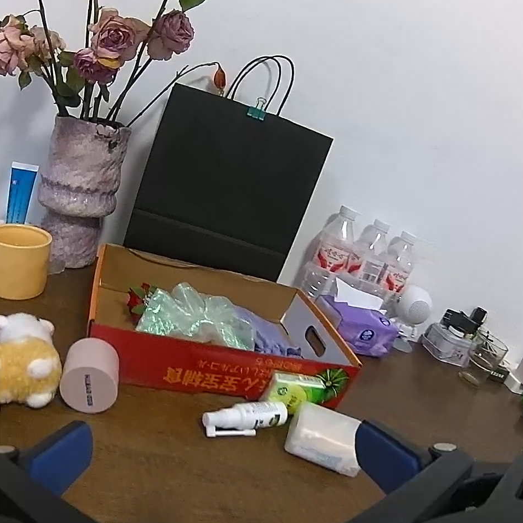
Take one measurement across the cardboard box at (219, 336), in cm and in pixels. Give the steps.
Physical size ≈ 36.2 cm
Edges: (90, 307), (359, 368)
Size in pixels = √((359 − 90)² + (368 − 307)²) = 276 px
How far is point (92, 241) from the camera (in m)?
0.648
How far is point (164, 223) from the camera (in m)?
0.605
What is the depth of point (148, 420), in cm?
39.6
